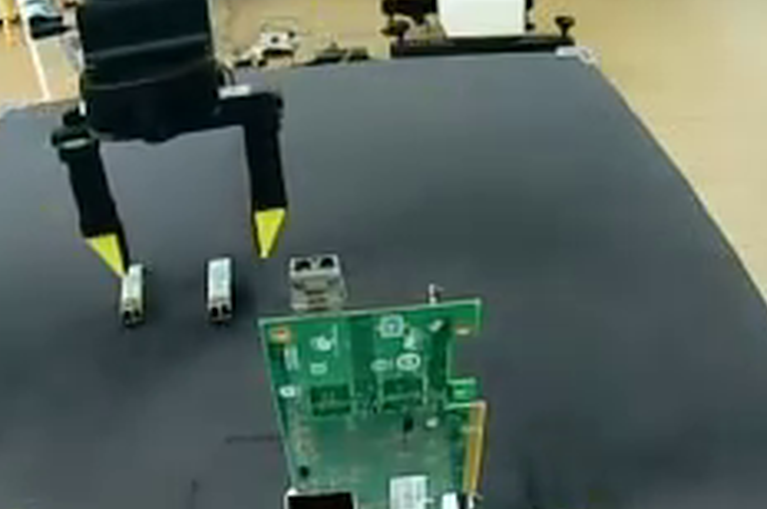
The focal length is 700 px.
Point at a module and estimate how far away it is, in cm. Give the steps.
Location: (375, 411)
Endpoints: (284, 429), (485, 411)
Span in the image = sqrt((485 - 284)^2 + (429 - 411)^2) = 202 px
Physical span ≈ 6.7 cm
Depth = focal length * physical span / span in the image = 700 * 6.7 / 202 = 23.2 cm
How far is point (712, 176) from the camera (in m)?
1.816
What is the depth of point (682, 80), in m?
2.310
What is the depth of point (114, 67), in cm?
32.9
